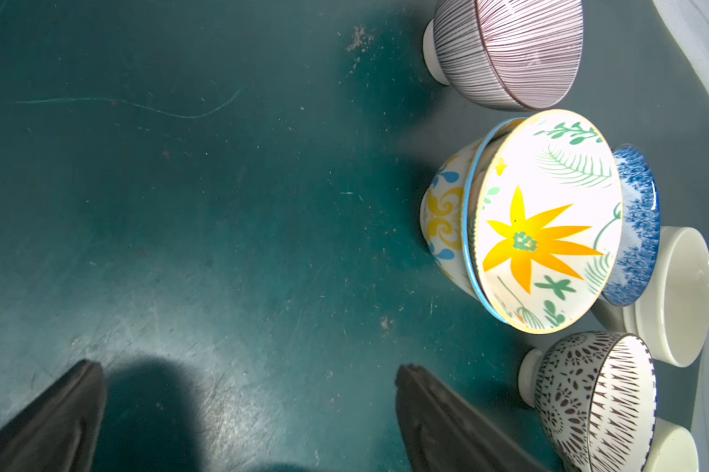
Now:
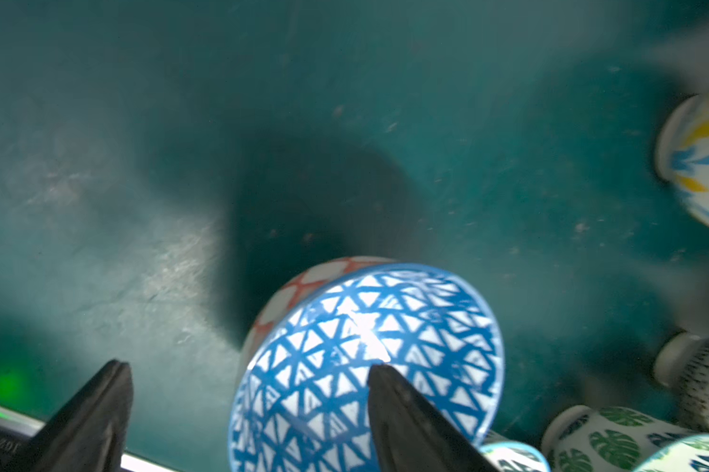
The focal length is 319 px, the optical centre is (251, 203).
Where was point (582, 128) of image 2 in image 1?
[344, 247]
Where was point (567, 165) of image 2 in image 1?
[344, 281]
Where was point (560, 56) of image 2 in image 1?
[293, 203]
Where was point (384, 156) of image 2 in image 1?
[146, 359]
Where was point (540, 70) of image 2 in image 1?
[279, 221]
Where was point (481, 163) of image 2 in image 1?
[257, 317]
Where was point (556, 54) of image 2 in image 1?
[288, 203]
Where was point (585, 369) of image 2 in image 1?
hidden
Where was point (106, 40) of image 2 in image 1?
out of view
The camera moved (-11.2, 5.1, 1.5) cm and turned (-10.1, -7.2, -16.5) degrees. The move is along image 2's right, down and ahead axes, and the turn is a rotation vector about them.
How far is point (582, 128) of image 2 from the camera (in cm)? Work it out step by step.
Same point in image 1: (344, 247)
Lens distortion: small
Without the rotation = (344, 247) rotated by (10.1, 7.2, 16.5) degrees = (378, 223)
Parallax in x = 378 - 582 = -204 px
Pixels from centre = 378 - 251 = 127 px
Depth = (focal length * move right - pixels from centre * move ahead) / parallax = (319 * (-11.2) - 127 * 1.5) / (-204) = (-3572.8 - 190.5) / (-204) = -3763.3 / (-204) = 18.4 cm
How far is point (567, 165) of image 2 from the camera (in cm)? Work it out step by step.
Same point in image 1: (344, 281)
Lens distortion: small
Without the rotation = (344, 281) rotated by (10.1, 7.2, 16.5) degrees = (366, 255)
Parallax in x = 366 - 567 = -201 px
Pixels from centre = 366 - 251 = 115 px
Depth = (focal length * move right - pixels from centre * move ahead) / parallax = (319 * (-11.2) - 115 * 1.5) / (-201) = (-3572.8 - 172.5) / (-201) = -3745.3 / (-201) = 18.6 cm
